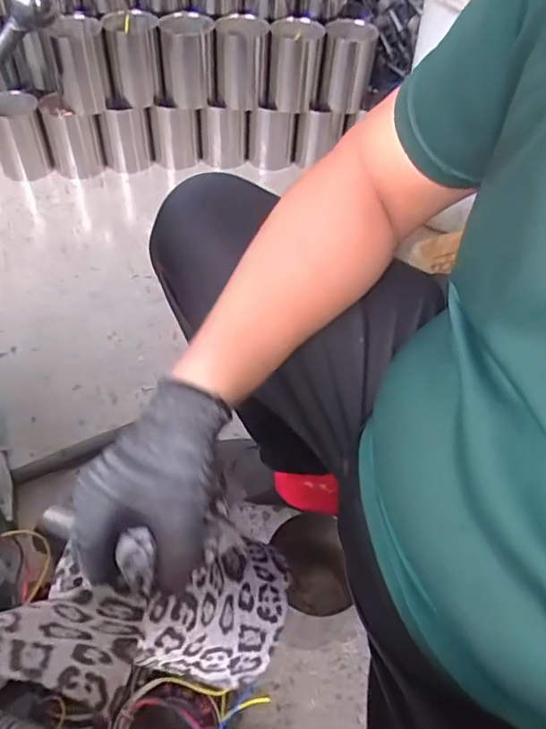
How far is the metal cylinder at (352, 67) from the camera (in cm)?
132.4
